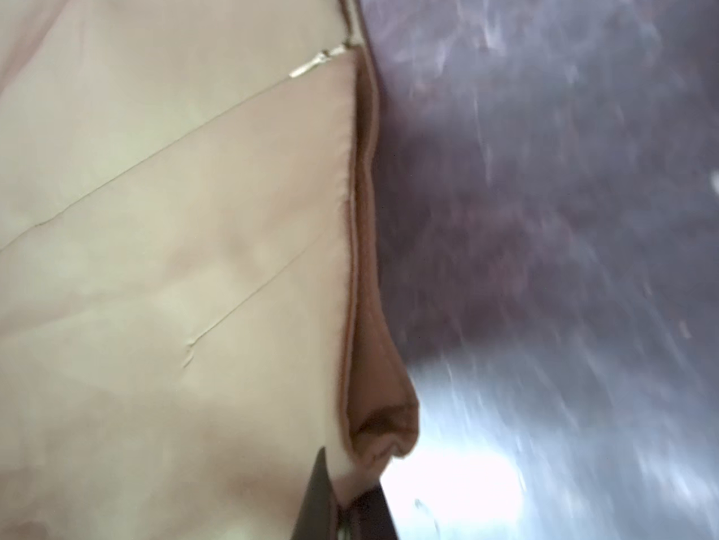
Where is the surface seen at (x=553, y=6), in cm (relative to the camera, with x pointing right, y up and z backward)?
(6.4, 8.2, -12.8)

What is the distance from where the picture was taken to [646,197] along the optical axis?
12.1 centimetres

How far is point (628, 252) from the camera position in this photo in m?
0.124

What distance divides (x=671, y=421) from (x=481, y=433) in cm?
5.5

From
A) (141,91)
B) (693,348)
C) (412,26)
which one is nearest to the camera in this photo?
(693,348)

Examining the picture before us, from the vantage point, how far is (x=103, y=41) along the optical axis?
17.7cm

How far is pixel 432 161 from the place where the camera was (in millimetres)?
144

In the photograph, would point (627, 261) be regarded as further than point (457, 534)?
No

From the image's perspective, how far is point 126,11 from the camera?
0.559ft

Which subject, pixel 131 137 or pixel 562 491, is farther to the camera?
pixel 131 137

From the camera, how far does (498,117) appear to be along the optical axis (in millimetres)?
135

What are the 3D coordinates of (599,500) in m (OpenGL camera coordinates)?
(0.076, -0.068, -0.130)

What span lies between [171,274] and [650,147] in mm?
183

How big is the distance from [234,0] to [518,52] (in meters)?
0.114

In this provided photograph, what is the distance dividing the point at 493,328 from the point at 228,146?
0.123 meters

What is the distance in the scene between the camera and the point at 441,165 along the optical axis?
0.469 feet

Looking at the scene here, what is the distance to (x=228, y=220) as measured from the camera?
0.509 ft

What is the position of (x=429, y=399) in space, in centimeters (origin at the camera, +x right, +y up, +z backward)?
(2.6, -4.5, -14.9)

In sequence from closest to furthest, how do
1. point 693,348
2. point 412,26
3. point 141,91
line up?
point 693,348 < point 412,26 < point 141,91

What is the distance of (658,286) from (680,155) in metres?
0.037

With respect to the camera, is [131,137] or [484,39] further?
[131,137]

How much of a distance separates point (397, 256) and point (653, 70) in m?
0.096

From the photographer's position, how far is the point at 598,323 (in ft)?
0.419
